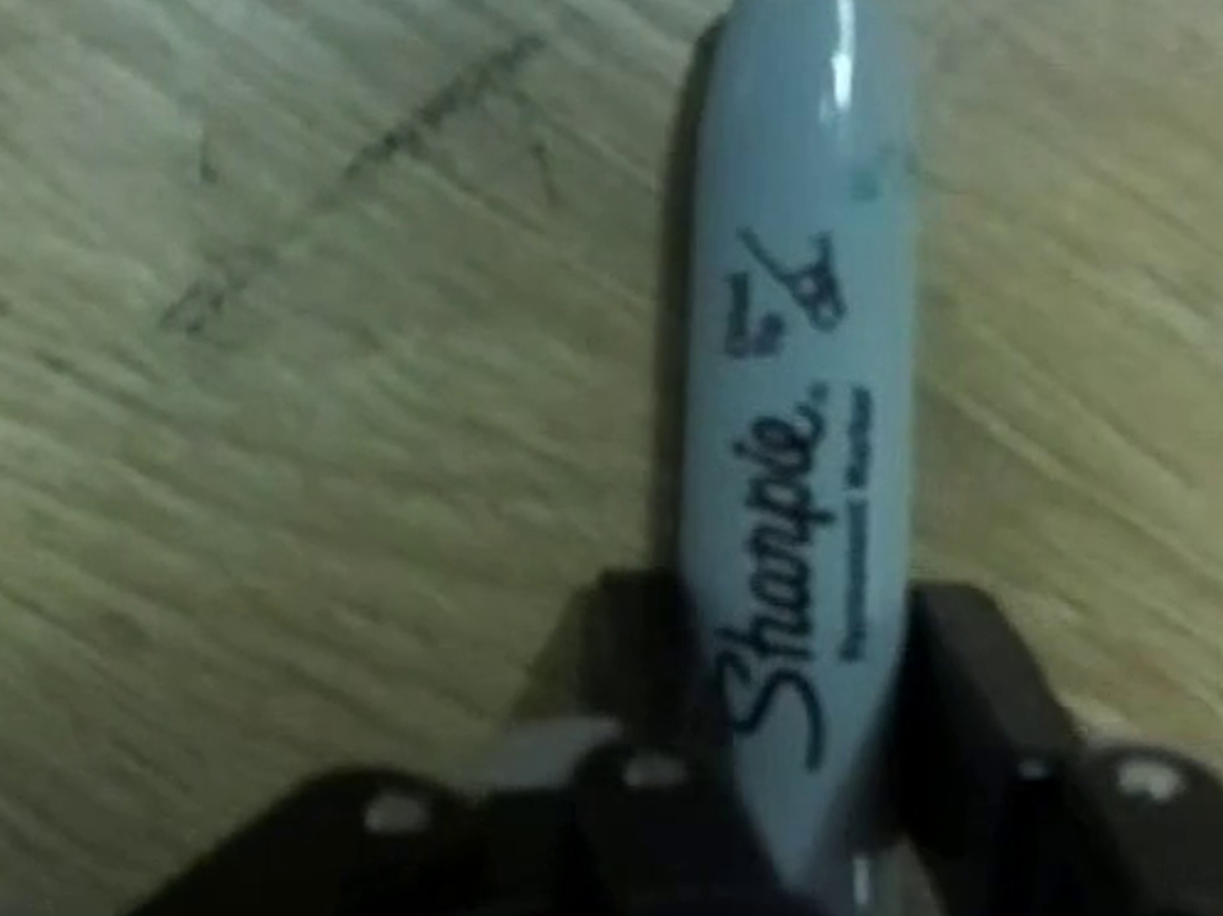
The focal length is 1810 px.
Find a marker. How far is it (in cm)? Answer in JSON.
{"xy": [796, 385], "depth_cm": 15.5}
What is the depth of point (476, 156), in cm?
16.3
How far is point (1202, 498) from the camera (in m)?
0.17
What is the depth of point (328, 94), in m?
0.16
